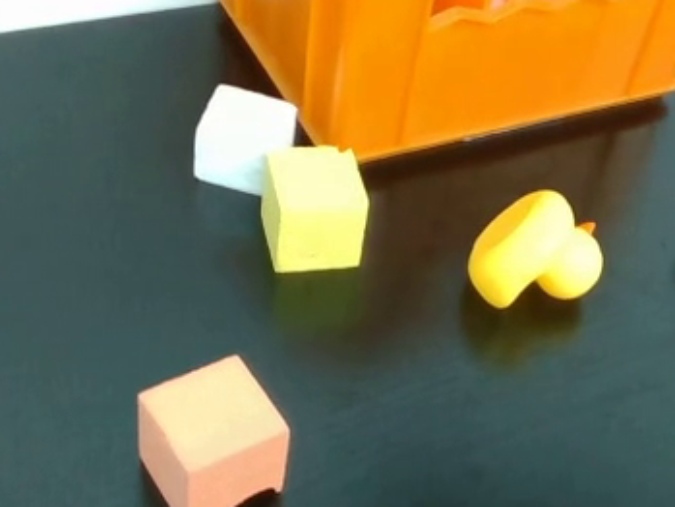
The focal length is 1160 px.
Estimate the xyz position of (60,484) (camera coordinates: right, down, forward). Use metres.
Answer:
(-0.092, 0.078, 0.399)

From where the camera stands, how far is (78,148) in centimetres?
51.9

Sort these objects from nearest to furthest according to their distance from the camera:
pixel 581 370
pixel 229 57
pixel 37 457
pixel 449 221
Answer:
1. pixel 37 457
2. pixel 581 370
3. pixel 449 221
4. pixel 229 57

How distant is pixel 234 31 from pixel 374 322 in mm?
195

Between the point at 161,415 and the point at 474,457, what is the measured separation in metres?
0.118

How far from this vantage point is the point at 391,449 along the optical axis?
1.387ft

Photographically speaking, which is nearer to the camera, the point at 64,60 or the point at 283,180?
the point at 283,180

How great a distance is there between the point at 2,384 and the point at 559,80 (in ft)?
0.936

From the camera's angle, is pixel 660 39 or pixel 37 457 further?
pixel 660 39

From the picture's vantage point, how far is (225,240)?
0.489 meters

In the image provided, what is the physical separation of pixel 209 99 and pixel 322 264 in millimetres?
116

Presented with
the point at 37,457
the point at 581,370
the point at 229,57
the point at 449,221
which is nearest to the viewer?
the point at 37,457

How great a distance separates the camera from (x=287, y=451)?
1.281 feet

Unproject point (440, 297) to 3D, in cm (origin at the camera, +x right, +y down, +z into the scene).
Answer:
(4.2, 1.8, 48.0)

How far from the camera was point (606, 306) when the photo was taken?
48.5 cm

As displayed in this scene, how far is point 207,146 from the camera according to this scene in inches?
19.63

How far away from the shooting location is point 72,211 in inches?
19.35

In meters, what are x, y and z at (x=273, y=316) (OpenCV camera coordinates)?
(-0.025, 0.025, 0.463)

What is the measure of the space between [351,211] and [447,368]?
73 mm

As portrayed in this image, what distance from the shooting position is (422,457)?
0.422 m

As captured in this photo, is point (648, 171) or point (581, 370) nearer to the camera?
point (581, 370)

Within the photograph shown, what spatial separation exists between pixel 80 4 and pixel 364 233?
0.613 feet

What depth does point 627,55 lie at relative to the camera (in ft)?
1.830
